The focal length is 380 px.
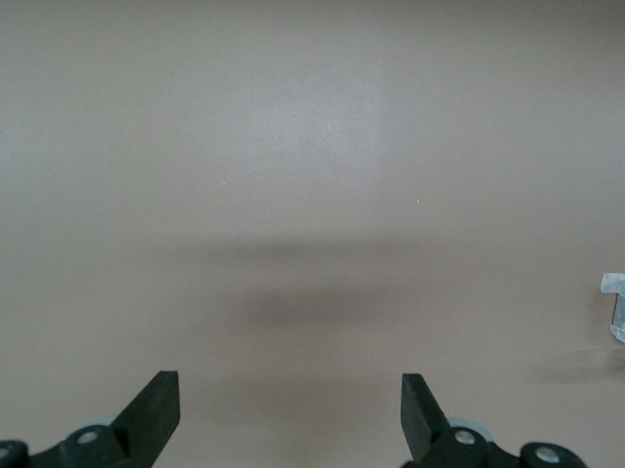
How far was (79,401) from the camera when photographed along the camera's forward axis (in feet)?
1.919

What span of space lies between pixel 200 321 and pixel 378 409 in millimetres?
310

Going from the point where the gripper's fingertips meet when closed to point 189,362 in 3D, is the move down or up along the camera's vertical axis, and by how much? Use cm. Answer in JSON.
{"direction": "down", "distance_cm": 12.7}

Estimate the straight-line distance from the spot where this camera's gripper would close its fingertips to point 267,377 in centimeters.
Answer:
45.0

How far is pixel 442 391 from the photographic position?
591 millimetres

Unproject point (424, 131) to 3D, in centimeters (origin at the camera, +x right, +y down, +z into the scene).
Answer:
(14.9, -14.7, 51.6)

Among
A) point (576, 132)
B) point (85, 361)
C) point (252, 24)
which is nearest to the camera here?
point (252, 24)

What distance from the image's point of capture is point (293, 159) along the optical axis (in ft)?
1.708

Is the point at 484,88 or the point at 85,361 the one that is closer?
the point at 484,88

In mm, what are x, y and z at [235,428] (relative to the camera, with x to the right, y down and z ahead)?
(-127, 303, 598)

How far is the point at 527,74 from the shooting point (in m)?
0.504

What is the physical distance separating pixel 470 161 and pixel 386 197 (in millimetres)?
126

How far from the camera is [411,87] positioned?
50.5 cm

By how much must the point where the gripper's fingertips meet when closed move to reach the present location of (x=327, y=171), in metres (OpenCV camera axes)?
(0.027, -0.155, 0.360)

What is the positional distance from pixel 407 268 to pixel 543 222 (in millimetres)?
206

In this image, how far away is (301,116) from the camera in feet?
1.673

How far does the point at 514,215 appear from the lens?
1.772 ft

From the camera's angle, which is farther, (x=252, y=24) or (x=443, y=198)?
(x=443, y=198)

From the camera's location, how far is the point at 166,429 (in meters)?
0.139

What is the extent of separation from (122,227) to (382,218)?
1.211ft

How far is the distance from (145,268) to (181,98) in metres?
0.244

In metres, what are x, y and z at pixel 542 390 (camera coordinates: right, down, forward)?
(0.359, 0.242, 0.594)

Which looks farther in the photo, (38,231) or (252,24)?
(38,231)

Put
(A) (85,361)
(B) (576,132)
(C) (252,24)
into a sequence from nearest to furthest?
1. (C) (252,24)
2. (B) (576,132)
3. (A) (85,361)

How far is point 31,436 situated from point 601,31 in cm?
101.5

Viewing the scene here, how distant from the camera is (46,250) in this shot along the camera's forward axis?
1.768 feet

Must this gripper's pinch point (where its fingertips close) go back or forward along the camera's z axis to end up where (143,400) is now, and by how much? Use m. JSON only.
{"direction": "back", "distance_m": 0.039}
